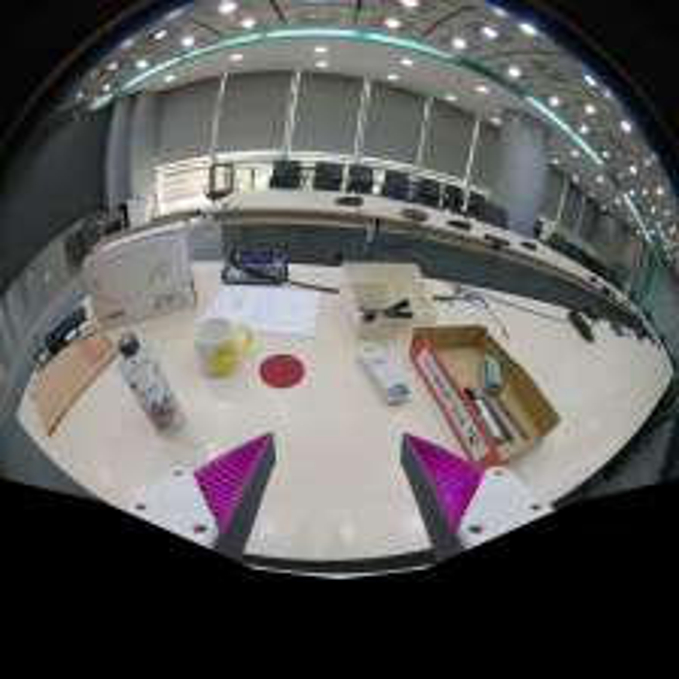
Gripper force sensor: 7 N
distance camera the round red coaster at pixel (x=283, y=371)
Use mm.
The camera sees the round red coaster at pixel (x=283, y=371) at a depth of 514 millimeters.
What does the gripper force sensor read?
7 N
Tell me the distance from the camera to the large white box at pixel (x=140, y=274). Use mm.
Along the camera's viewing axis, the large white box at pixel (x=140, y=274) is 498 millimeters out.
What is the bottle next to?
The bottle is next to the white mug with a yellow design.
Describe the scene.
A two-fingered gripper reaches over a pale table in a large meeting room. On the table are a mug, a bottle, a remote control, papers, a red disc and several boxes. Behind it are a long curved table, black chairs and windows with blinds drawn.
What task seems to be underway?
Tabletop pick-and-place, probably with the mug
